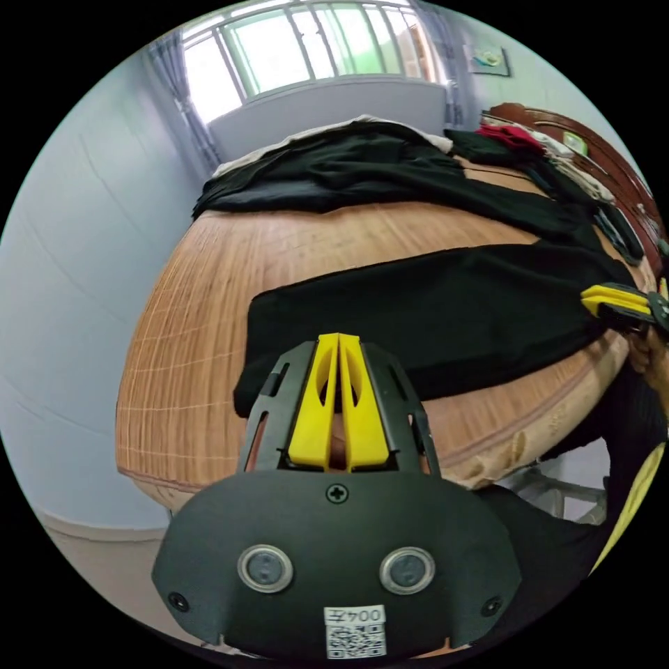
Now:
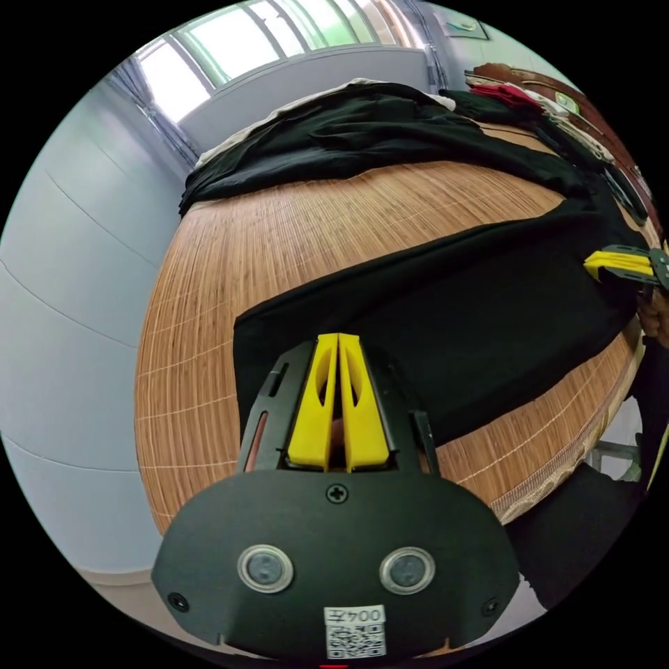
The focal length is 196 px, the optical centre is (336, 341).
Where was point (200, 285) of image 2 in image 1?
[195, 282]
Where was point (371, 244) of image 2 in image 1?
[316, 269]
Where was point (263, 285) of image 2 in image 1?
[237, 290]
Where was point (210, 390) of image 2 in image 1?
[184, 357]
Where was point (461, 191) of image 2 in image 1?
[408, 230]
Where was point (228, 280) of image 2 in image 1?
[216, 282]
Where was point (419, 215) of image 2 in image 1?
[361, 249]
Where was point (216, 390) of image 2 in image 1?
[188, 358]
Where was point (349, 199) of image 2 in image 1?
[316, 232]
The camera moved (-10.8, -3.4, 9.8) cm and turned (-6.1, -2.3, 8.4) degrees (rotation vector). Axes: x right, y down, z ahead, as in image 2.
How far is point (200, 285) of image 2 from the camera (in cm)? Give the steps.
Match in image 1: (195, 282)
Lens distortion: too large to triangulate
Estimated depth ≈ 37.3 cm
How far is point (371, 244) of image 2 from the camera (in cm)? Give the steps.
Match in image 1: (316, 269)
Lens distortion: too large to triangulate
Estimated depth ≈ 29.1 cm
